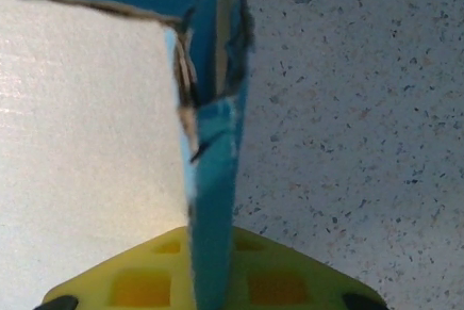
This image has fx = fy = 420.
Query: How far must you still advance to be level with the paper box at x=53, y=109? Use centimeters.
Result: Close to 6.3 centimeters.
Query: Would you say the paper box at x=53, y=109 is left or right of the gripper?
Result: I'd say left.
